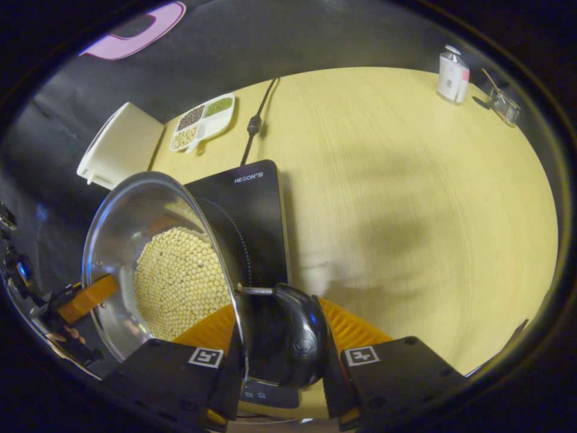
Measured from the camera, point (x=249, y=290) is 0.115 m away.
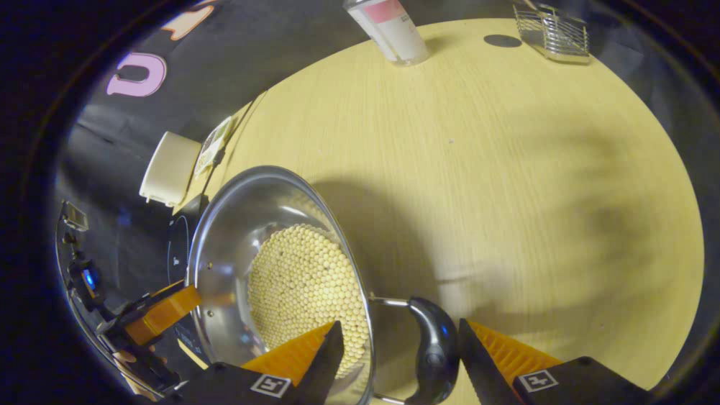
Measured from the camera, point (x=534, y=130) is 0.160 m away.
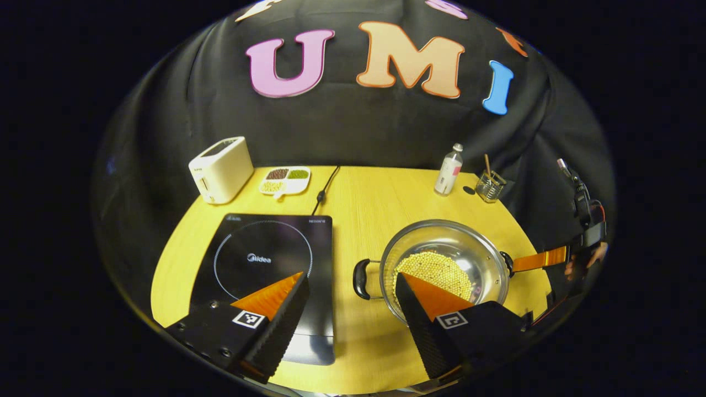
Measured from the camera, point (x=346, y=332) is 0.211 m away.
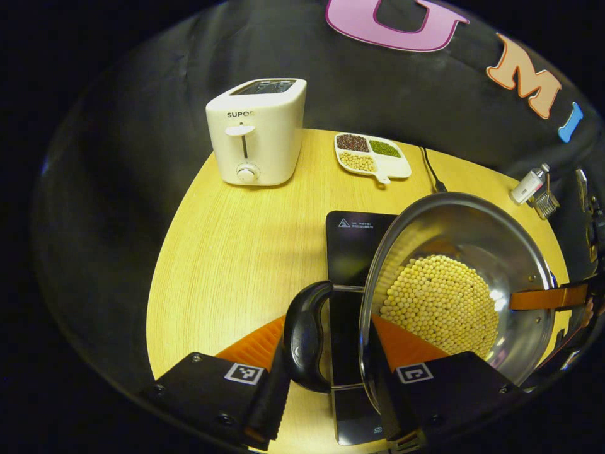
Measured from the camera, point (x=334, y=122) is 0.409 m away.
